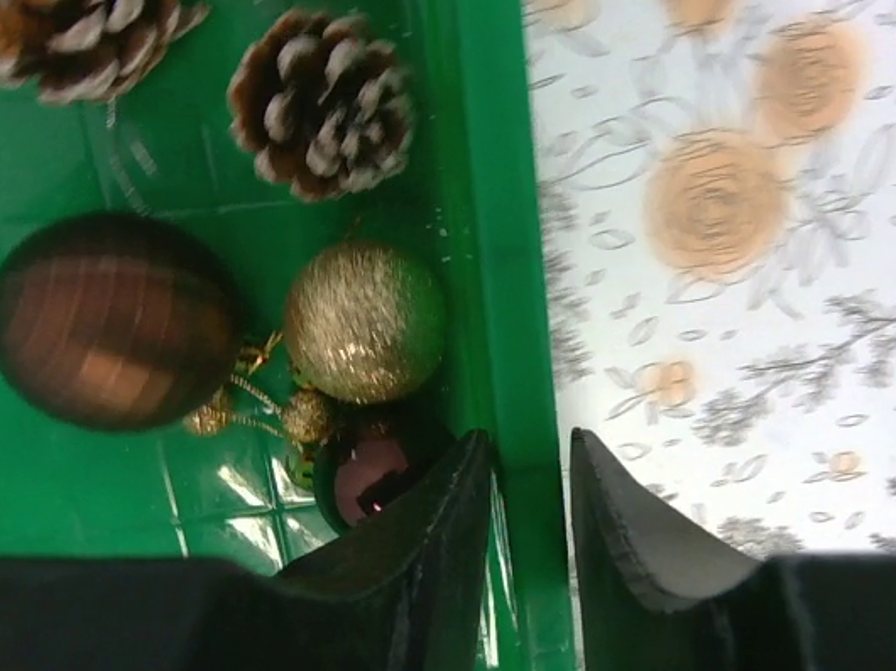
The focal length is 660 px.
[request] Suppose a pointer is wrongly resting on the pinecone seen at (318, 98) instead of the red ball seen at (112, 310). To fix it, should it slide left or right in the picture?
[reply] Left.
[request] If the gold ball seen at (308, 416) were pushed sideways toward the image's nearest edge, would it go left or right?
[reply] Left.
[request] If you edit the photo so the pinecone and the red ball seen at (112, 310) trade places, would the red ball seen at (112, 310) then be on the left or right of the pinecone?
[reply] Right.
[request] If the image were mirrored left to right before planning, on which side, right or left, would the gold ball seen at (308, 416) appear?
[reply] Right.
